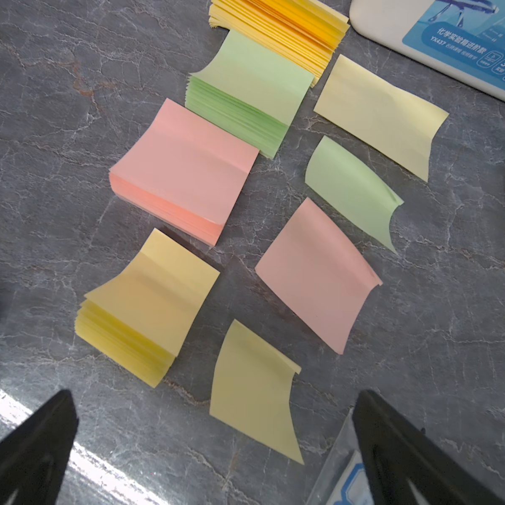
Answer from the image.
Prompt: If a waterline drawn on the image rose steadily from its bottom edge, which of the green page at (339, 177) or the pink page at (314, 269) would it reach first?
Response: the pink page

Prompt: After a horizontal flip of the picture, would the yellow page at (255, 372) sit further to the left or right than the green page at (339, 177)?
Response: right

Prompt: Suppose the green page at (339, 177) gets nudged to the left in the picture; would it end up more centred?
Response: yes

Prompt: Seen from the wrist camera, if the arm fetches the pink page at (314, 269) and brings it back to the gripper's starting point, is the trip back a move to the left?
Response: yes

